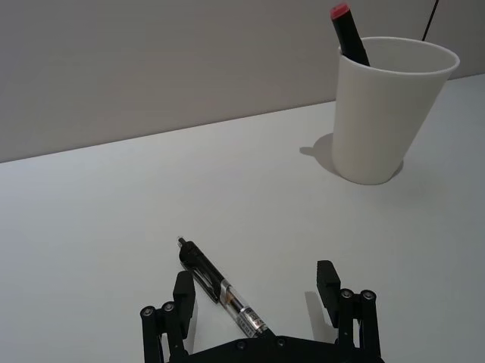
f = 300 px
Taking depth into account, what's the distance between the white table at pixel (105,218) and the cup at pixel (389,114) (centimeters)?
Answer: 24.9
